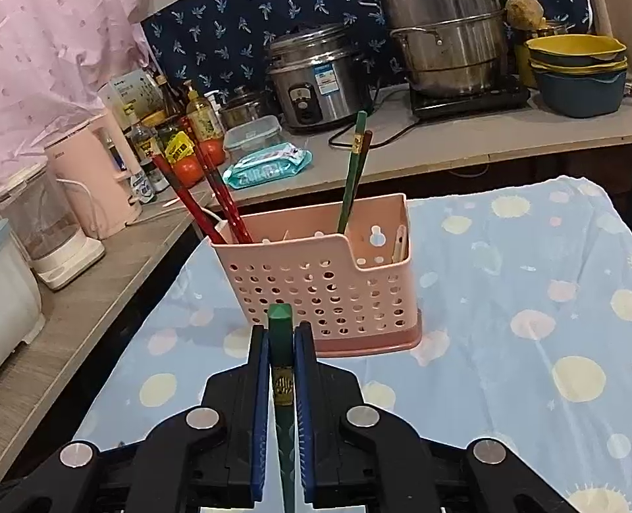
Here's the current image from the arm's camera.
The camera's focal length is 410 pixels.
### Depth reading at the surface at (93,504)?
54 mm.

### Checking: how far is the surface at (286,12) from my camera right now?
1101 mm.

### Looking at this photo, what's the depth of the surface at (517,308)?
402 mm.

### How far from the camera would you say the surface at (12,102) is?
718 mm.

